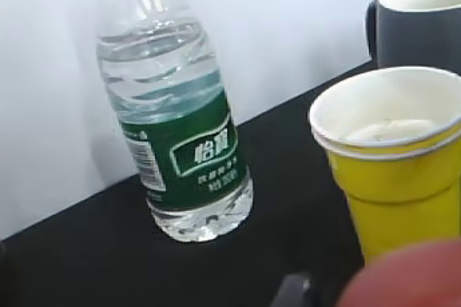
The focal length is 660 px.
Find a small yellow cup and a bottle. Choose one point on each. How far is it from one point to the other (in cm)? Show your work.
Small yellow cup: pixel (392, 126), depth ≈ 31.8 cm
Bottle: pixel (154, 50), depth ≈ 32.5 cm
Difference across the image ≈ 12.3 cm
Depth difference = 32.5 - 31.8 = 0.7 cm
Straight-line distance = √(difference across the image² + depth difference²) = √(12.3² + 0.7²) = 12.3 cm
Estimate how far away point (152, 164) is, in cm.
34.5
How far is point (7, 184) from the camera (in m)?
0.407
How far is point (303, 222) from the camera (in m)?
0.367
